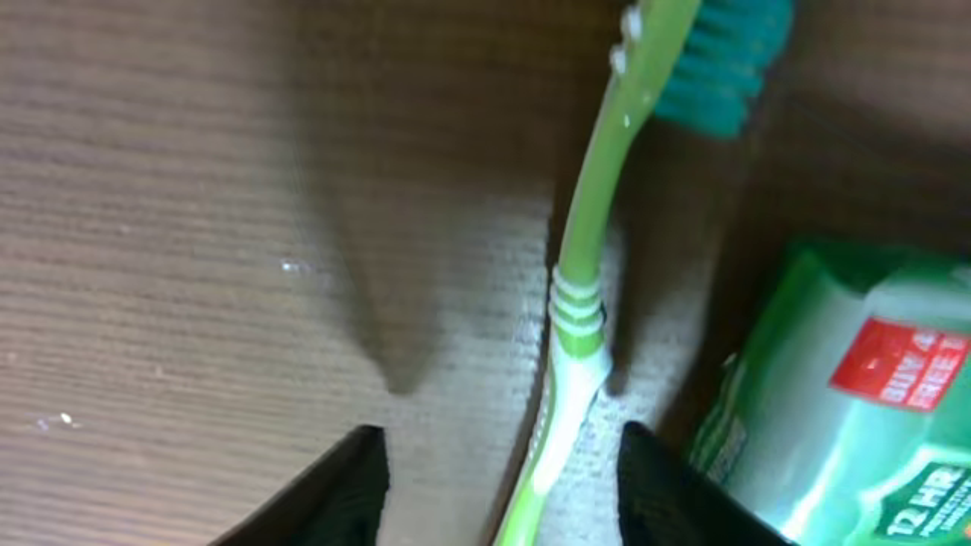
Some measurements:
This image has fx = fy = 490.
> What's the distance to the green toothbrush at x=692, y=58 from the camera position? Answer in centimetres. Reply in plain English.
That's 6.1cm.
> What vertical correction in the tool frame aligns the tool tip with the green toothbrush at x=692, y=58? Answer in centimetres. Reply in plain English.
Target offset 6.9cm up.
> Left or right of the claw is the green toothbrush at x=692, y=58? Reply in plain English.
From what I can see, right.
